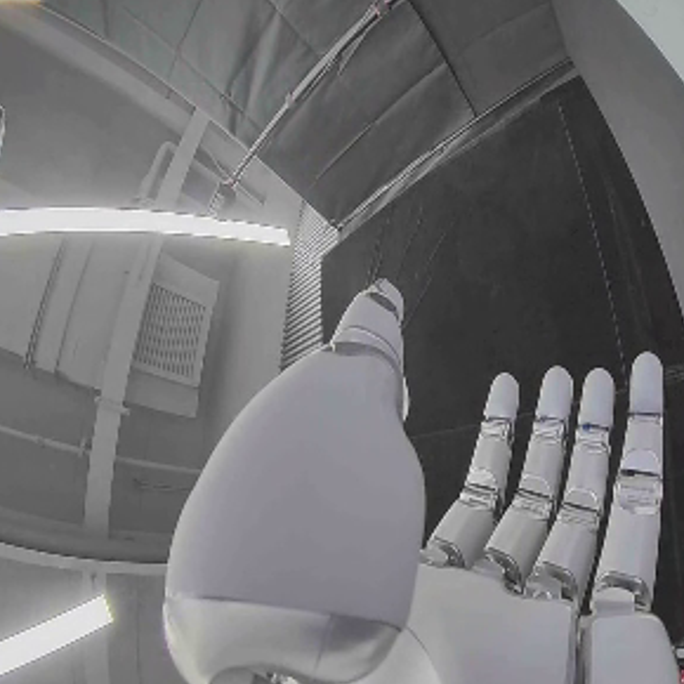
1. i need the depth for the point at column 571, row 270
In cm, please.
66.3 cm
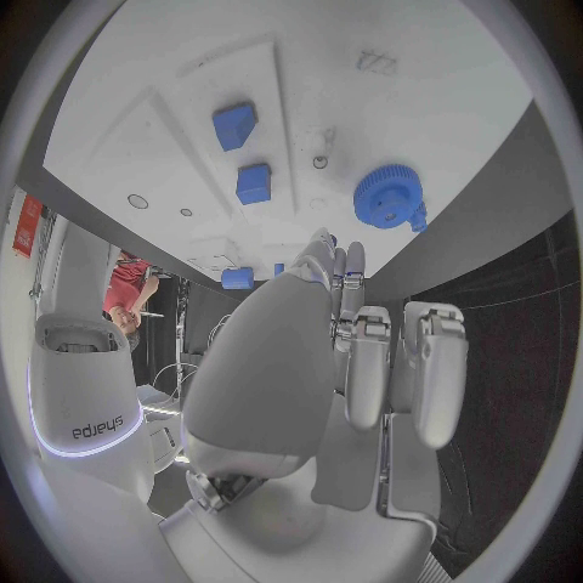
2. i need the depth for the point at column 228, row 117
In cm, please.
6.0 cm
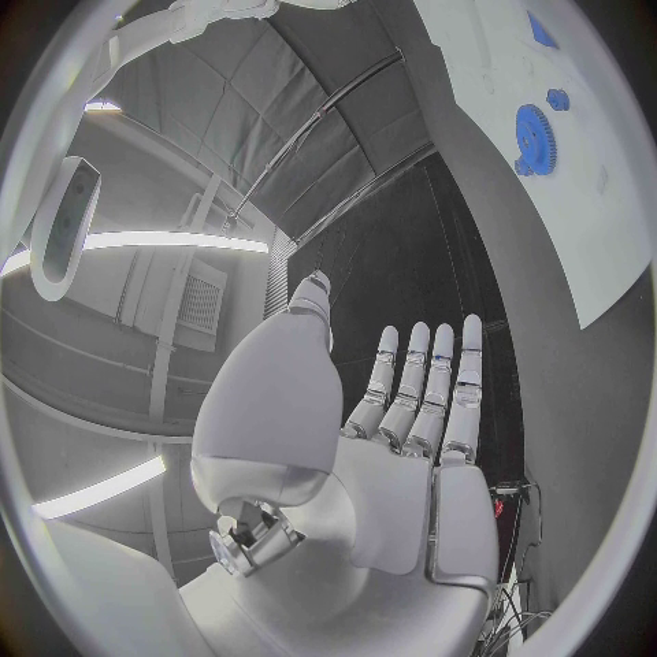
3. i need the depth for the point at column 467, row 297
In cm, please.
65.2 cm
